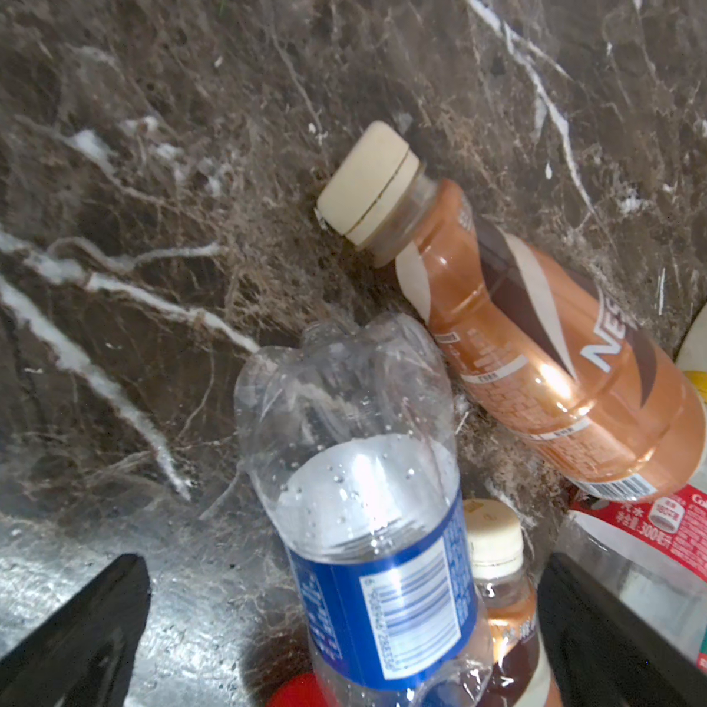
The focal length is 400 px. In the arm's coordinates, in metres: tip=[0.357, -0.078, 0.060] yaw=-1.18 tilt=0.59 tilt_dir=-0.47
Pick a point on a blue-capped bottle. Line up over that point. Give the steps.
Blue-capped bottle: at (343, 406)
Going straight down, the gripper lands at: (329, 572)
Error right in the image ≈ 0.003 m
Error up in the image ≈ 0.039 m
Image right, in the arm's axes = (cos(yaw), sin(yaw)) = (cos(-1.18), sin(-1.18)) = (0.381, -0.925)
Image up, in the arm's axes = (-sin(yaw), cos(yaw)) = (0.925, 0.381)
Move = error right · image right + error up · image up = 0.003 · (0.381, -0.925) + 0.039 · (0.925, 0.381) = (0.037, 0.012) m
Target = tip + move = (0.357, -0.078) + (0.037, 0.012) = (0.394, -0.066) m
Length of the move = √(0.037² + 0.012²) = 0.039 m
Lined up already (within 0.02 m)? 0.039 ≥ 0.02, so no
